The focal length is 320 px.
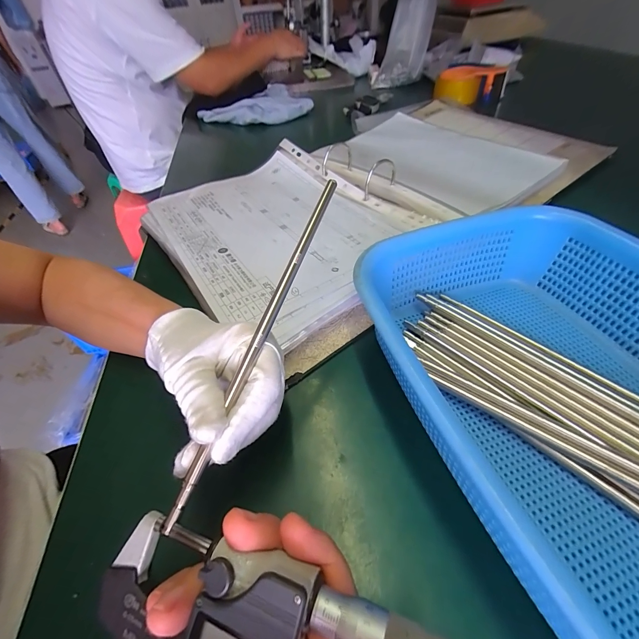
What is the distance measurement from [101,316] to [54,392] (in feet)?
3.692

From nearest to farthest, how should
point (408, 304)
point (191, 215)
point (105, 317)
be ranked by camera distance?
1. point (105, 317)
2. point (408, 304)
3. point (191, 215)

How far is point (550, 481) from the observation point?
193mm

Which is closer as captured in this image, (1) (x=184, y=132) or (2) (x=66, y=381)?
(1) (x=184, y=132)

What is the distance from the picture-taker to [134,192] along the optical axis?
1063 millimetres

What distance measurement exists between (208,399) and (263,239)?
0.770 feet

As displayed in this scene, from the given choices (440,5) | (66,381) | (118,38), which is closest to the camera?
(118,38)

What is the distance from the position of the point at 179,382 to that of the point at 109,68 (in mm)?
975

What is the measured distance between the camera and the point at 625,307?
0.243 m

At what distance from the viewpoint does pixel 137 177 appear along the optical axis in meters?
0.983

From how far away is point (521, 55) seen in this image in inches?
29.68

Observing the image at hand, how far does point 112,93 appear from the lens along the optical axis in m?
0.812

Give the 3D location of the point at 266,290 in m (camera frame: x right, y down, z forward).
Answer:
(-0.050, -0.027, 0.298)

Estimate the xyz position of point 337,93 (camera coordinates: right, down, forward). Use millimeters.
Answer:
(49, -613, 859)

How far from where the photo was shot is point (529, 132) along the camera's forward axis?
0.520 meters

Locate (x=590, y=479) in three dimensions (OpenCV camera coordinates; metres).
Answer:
(0.162, 0.096, 0.189)

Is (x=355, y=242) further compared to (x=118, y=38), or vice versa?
(x=118, y=38)

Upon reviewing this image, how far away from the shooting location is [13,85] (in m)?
1.267

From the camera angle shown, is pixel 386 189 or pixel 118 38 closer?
pixel 386 189

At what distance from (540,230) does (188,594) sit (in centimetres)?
34.4

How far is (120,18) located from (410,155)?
707 mm

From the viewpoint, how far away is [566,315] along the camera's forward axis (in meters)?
0.284

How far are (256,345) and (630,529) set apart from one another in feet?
0.754
